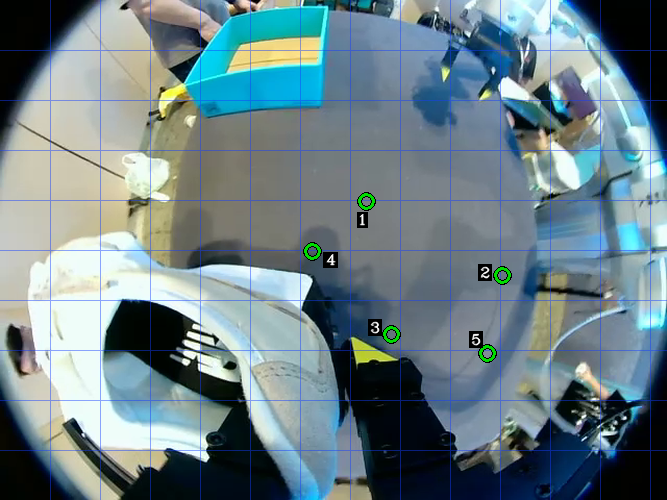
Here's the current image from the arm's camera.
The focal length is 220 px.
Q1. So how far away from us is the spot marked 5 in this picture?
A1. 16.7 in.

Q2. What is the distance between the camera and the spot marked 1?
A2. 16.8 in.

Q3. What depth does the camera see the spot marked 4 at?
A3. 16.5 in.

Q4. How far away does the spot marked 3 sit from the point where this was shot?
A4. 16.4 in.

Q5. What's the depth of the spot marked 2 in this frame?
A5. 17.0 in.

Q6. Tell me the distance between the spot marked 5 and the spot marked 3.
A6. 11.6 in.

